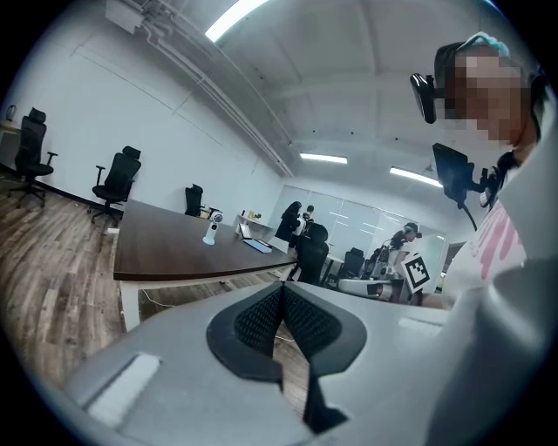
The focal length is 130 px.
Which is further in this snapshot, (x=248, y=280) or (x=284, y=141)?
(x=284, y=141)

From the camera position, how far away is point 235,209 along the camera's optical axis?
365.2 centimetres

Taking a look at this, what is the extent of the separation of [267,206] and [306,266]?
352.3 cm

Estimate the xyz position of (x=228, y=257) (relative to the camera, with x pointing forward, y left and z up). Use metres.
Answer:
(0.616, 0.262, -0.193)

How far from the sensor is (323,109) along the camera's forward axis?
244.9cm

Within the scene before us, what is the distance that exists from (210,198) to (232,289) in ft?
7.519

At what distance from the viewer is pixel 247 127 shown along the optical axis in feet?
8.635

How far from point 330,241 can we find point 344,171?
7.528 ft

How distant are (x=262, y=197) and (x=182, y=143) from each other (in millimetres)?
2844

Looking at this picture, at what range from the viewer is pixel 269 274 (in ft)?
7.965

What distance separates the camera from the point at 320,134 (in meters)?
3.284

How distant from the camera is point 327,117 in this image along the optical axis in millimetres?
2626

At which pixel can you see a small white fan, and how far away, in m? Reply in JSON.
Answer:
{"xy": [211, 228], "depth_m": 0.677}

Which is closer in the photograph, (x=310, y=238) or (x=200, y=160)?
(x=310, y=238)

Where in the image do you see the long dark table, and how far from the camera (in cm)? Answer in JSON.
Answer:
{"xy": [174, 248], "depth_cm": 43.1}

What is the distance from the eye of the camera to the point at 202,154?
2450 millimetres

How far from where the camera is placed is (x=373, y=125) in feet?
7.252

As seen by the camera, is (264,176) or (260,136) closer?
(260,136)

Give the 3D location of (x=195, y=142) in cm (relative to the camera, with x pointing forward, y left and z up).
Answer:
(223.1, 178.8, 160.1)
